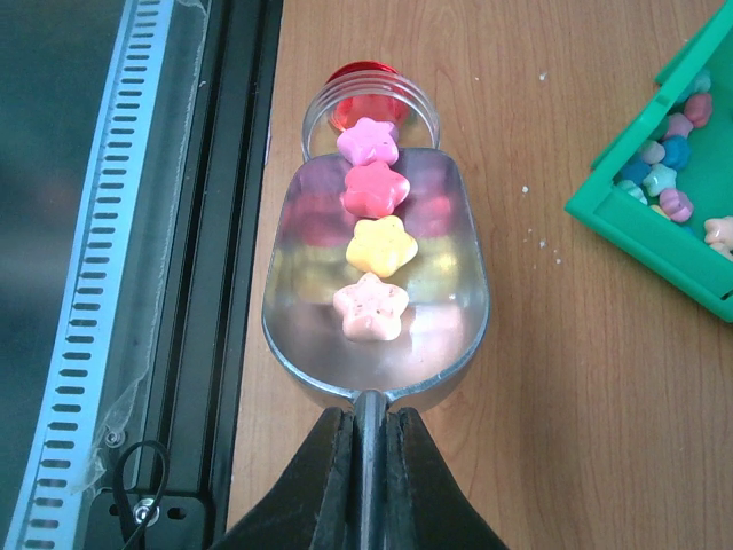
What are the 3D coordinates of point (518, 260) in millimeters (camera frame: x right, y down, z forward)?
(102, -9, 304)

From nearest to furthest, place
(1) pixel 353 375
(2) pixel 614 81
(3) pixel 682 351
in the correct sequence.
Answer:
1. (1) pixel 353 375
2. (3) pixel 682 351
3. (2) pixel 614 81

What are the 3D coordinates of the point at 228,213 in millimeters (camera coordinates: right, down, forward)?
(-98, -43, 317)

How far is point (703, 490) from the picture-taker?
267mm

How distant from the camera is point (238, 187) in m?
0.322

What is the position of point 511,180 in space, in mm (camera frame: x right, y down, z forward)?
(102, -67, 318)

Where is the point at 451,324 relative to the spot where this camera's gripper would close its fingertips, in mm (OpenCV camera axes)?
(21, -21, 21)

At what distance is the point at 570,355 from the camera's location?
0.945 ft

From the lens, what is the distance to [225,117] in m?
0.336

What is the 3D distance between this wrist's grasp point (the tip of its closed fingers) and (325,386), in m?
0.014

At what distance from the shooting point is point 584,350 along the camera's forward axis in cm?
28.9

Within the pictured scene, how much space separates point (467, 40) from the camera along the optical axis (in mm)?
347

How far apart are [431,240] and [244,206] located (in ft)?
0.702

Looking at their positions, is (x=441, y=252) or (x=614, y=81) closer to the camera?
(x=441, y=252)

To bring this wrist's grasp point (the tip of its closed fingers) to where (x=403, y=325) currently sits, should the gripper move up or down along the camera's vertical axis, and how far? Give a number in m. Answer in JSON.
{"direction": "up", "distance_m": 0.020}

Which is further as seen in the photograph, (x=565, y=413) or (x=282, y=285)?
(x=565, y=413)

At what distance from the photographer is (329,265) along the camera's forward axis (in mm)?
135

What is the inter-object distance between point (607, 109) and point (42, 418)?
1.457 ft

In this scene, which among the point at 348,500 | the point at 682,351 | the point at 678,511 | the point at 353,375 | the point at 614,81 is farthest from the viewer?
the point at 614,81

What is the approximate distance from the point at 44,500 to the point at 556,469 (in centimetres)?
31.3

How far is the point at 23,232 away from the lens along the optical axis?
31.8 centimetres

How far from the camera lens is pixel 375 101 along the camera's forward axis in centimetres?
18.9

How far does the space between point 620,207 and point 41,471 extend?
0.389 m

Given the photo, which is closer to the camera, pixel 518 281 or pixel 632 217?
pixel 632 217

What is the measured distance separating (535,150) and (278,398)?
248mm

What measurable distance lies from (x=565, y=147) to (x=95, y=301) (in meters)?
0.347

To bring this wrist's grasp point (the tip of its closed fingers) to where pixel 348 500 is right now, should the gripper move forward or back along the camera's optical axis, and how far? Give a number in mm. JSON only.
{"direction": "back", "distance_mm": 17}
